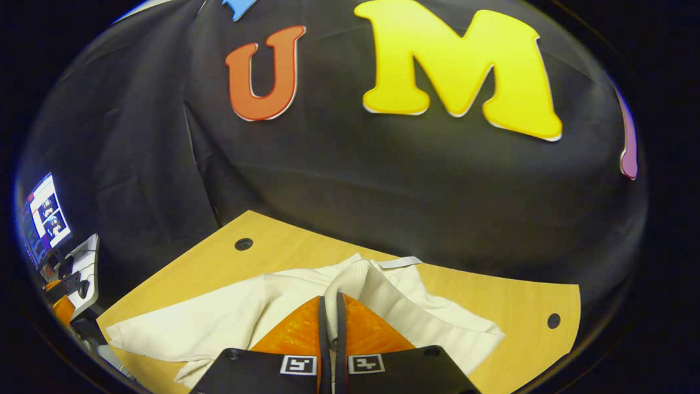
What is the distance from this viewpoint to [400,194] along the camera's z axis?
435 millimetres

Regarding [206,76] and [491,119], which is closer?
[491,119]

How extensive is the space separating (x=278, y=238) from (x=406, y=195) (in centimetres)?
38.1

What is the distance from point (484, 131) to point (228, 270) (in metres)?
0.656

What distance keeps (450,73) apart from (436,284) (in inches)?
18.49

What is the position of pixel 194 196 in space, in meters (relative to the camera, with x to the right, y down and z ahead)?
(-0.656, -0.011, 0.729)

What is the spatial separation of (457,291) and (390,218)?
0.246m

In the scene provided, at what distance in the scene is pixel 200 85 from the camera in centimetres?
53.3

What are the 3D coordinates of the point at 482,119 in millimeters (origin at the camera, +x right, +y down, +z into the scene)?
(231, -153, 291)

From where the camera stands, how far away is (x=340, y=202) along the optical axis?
0.516m

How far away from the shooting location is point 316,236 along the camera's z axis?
23.07 inches

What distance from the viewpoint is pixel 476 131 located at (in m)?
0.308

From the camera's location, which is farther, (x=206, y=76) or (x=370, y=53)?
(x=206, y=76)

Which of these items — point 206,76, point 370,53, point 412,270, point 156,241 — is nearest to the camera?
point 370,53

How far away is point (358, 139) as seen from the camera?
0.418m

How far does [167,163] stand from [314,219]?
66.6 cm

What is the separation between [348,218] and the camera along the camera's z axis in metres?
0.529

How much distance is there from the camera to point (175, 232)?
27.60 inches

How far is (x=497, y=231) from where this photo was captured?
36.3 centimetres

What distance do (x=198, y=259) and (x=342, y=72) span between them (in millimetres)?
647

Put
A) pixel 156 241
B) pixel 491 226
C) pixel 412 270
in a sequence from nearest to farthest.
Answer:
pixel 491 226 → pixel 412 270 → pixel 156 241

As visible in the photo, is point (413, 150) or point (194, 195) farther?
point (194, 195)

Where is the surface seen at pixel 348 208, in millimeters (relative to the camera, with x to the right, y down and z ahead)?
(-4, 31, 514)
